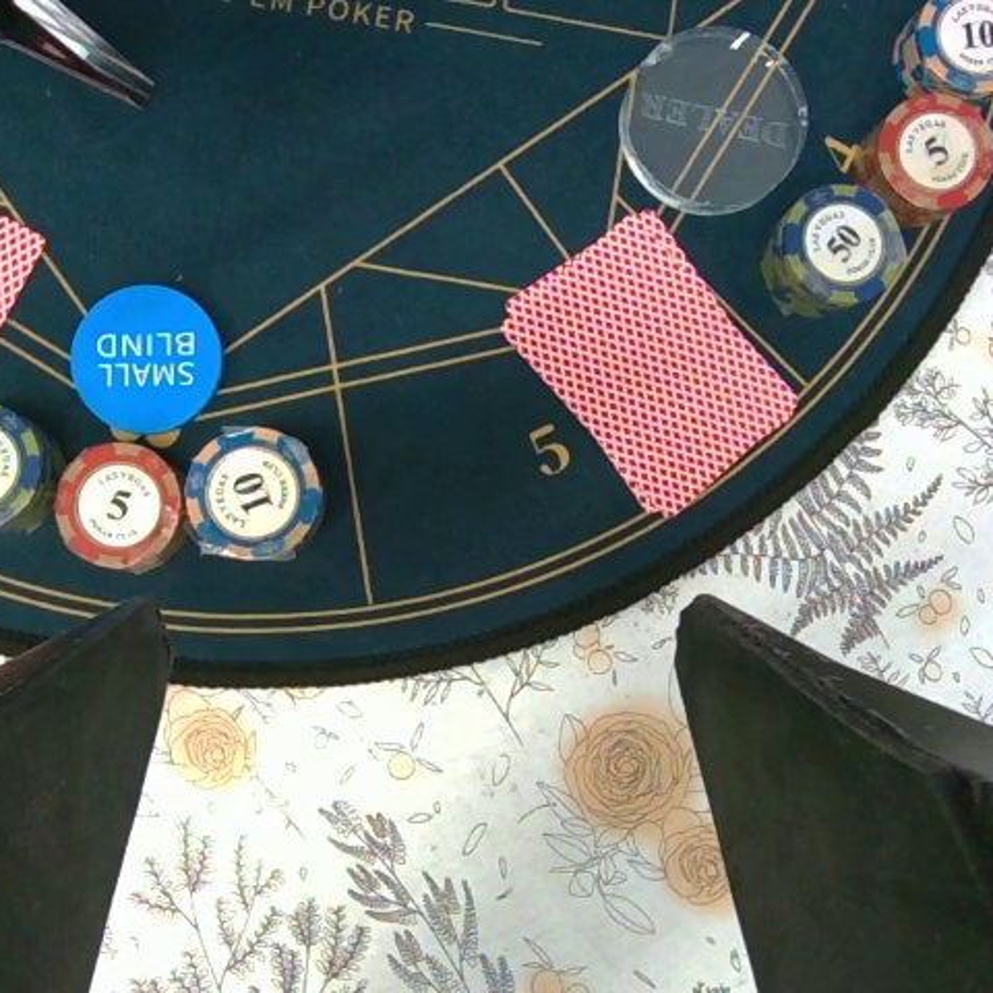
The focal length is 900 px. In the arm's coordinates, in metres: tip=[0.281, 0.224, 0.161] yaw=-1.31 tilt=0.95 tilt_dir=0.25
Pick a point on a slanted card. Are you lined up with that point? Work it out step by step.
Slanted card: at (648, 385)
Where the gripper would land, going straight down: (415, 595)
Gap right in the image ≈ 0.080 m
Gap up in the image ≈ 0.071 m
Image right, in the arm's axes = (cos(yaw), sin(yaw)) = (cos(-1.31), sin(-1.31)) = (0.258, -0.966)
Image up, in the arm's axes = (-sin(yaw), cos(yaw)) = (0.966, 0.258)
Move = gap right × image right + gap up × image up = 0.080 × (0.258, -0.966) + 0.071 × (0.966, 0.258) = (0.089, -0.059) m
New position = tip + move = (0.281, 0.224) + (0.089, -0.059) = (0.370, 0.165) m
Distance to move = √(0.089² + (-0.059)²) = 0.107 m
Lined up (within 0.02 m)? 0.107 ≥ 0.02, so no
